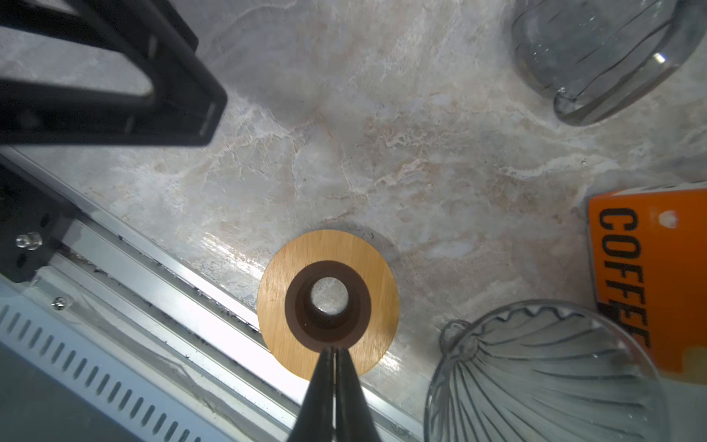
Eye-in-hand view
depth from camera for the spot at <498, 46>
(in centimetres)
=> around 19.8cm
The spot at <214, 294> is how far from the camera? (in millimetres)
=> around 201mm
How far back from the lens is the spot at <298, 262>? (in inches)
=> around 6.8in
